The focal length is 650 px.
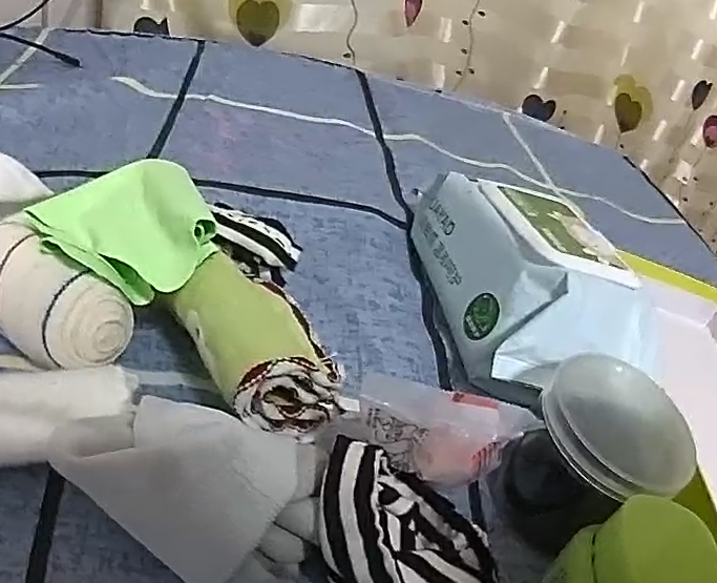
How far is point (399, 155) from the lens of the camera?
1.651 ft

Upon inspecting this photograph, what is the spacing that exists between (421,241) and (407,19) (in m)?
0.425

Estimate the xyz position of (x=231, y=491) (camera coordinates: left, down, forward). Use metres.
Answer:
(0.036, 0.056, 0.175)

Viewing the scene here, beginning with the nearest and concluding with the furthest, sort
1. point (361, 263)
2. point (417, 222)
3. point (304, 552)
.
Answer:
point (304, 552), point (361, 263), point (417, 222)

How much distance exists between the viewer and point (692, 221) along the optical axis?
3.052ft

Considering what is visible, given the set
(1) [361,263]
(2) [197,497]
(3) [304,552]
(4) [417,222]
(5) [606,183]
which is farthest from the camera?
(5) [606,183]

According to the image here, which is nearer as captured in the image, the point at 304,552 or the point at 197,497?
the point at 197,497

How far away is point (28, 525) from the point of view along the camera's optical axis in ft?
0.608

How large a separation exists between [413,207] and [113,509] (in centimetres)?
31.0

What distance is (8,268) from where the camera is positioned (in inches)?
8.82

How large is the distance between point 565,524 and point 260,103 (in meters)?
0.406

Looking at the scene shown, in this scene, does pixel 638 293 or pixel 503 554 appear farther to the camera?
pixel 638 293

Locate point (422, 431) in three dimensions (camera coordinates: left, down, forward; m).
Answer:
(-0.021, 0.045, 0.205)

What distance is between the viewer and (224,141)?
0.441 m

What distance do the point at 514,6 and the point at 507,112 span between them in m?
0.144

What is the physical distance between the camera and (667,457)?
224 mm

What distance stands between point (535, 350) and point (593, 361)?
30 millimetres

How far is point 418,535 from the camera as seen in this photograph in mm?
197

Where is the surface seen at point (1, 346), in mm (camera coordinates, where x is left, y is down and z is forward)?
(151, 17, 244)

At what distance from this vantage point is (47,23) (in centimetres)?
64.1

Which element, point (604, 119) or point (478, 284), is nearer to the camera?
point (478, 284)

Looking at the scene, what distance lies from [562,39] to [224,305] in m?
0.639

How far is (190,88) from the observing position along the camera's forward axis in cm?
50.8
